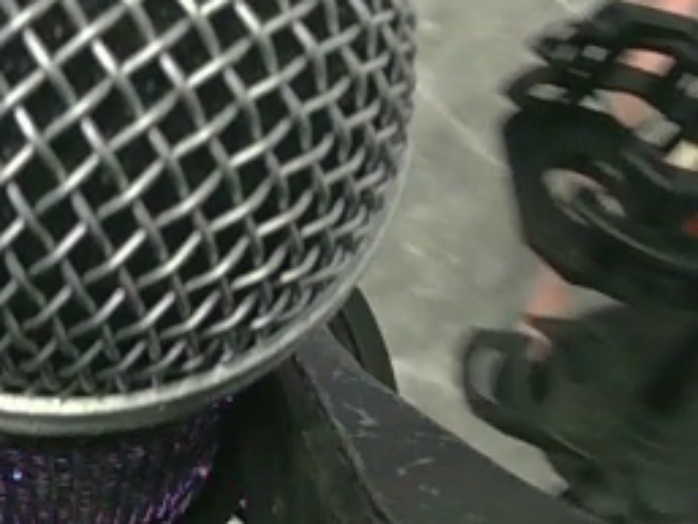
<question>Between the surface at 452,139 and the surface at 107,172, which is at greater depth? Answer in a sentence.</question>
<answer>Of the surface at 452,139 and the surface at 107,172, the camera is farther from the surface at 452,139.</answer>
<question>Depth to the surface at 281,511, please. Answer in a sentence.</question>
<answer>The picture puts the surface at 281,511 at a depth of 4.6 in.</answer>
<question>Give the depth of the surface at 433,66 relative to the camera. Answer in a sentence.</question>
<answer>In this image, the depth of the surface at 433,66 is roughly 27.0 in.</answer>
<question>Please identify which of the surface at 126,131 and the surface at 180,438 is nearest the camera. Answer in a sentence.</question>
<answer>In this photo, of the surface at 126,131 and the surface at 180,438, the one closer to the camera is the surface at 126,131.</answer>
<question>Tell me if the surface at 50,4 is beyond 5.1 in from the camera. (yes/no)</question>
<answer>No</answer>
